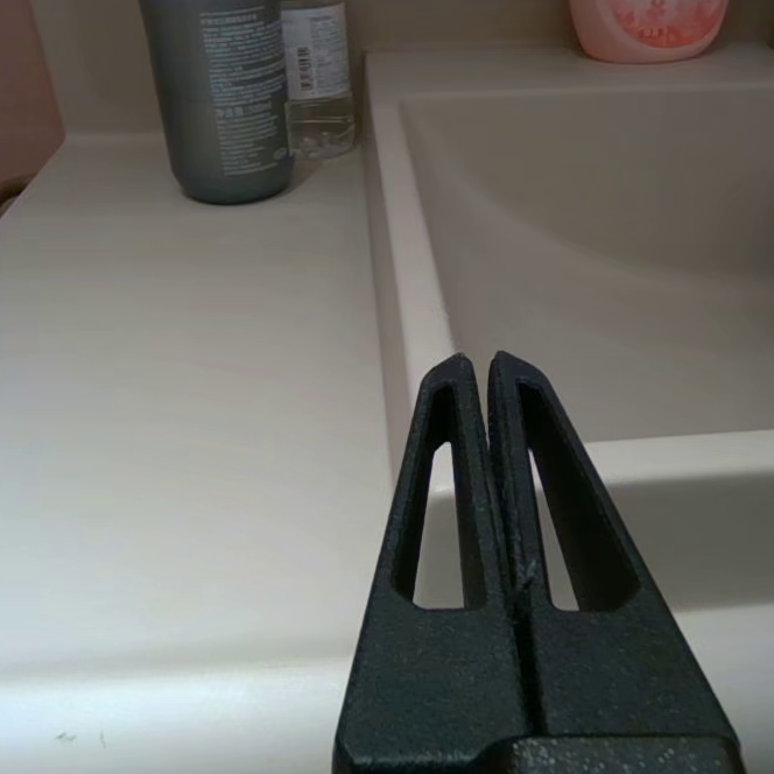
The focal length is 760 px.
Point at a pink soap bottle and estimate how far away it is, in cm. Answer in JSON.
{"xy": [648, 22], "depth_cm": 49.1}
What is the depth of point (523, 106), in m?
0.463
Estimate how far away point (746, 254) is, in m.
0.513
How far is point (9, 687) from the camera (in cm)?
20.7
